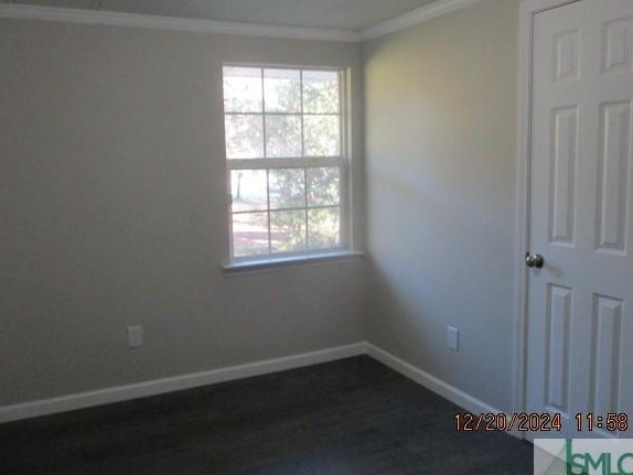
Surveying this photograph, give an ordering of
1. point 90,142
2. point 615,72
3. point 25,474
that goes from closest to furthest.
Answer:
point 615,72, point 25,474, point 90,142

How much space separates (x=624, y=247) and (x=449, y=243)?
3.54ft

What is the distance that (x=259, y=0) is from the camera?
2.98 meters

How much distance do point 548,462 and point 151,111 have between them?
277 cm

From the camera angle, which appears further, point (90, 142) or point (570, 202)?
point (90, 142)

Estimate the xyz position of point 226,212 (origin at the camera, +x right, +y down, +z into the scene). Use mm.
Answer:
(-562, -159, 3642)

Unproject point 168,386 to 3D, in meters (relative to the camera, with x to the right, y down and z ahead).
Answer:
(-0.91, 0.91, 3.58)

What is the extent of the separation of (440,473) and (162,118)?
2416mm

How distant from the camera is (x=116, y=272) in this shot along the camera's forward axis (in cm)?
339

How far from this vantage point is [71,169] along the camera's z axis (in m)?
3.23

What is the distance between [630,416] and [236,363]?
2293 millimetres

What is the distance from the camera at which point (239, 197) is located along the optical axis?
372cm

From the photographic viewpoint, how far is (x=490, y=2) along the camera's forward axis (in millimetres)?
2845

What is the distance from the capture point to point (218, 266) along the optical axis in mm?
3651

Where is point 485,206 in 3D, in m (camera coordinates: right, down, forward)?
(0.88, -0.16, 3.00)

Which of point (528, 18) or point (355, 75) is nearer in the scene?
point (528, 18)

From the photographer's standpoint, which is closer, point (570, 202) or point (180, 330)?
point (570, 202)

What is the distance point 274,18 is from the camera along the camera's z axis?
3.39 metres

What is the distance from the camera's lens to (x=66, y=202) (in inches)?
127

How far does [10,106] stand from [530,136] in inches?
104

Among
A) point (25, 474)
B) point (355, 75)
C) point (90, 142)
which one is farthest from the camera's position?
point (355, 75)

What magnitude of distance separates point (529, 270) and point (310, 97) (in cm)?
189

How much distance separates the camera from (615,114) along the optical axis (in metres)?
2.30
